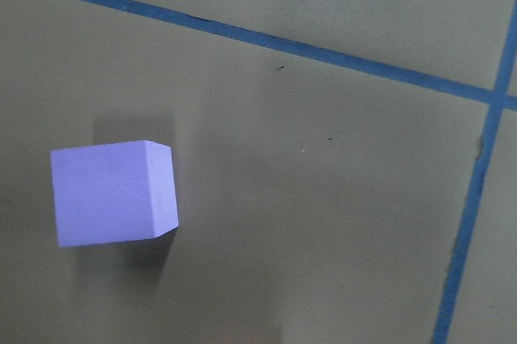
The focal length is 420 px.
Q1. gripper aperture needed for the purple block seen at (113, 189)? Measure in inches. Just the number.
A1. 3.0

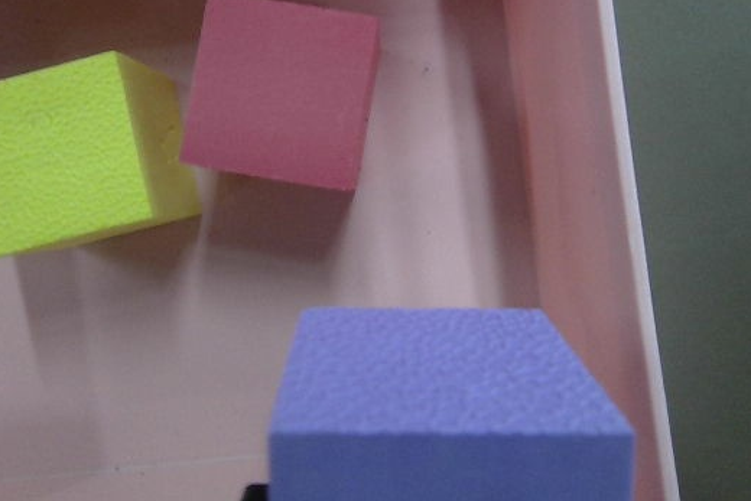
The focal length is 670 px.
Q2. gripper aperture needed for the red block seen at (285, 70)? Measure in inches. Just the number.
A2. 2.4

